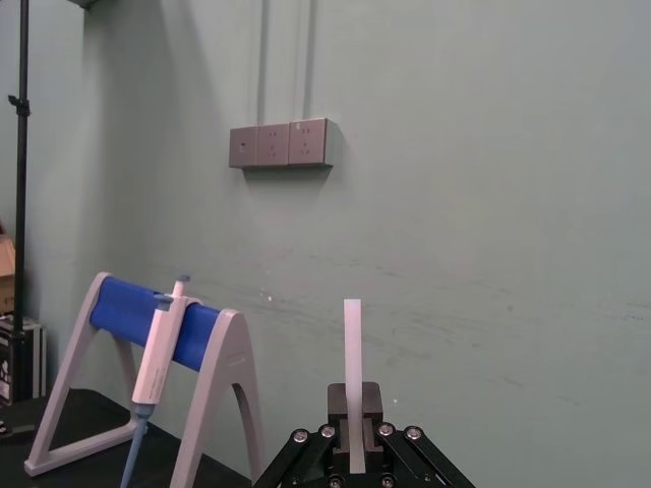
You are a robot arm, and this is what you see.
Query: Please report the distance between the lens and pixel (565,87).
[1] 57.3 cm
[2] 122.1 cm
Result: 1
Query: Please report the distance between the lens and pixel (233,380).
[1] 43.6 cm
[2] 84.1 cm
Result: 1
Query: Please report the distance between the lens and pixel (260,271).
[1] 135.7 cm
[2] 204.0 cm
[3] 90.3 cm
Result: 3
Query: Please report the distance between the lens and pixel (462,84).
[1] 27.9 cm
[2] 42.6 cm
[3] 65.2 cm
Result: 3
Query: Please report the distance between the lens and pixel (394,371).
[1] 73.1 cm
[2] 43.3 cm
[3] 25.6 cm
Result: 1
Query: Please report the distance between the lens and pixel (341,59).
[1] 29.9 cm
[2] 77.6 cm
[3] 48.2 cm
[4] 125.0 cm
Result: 2
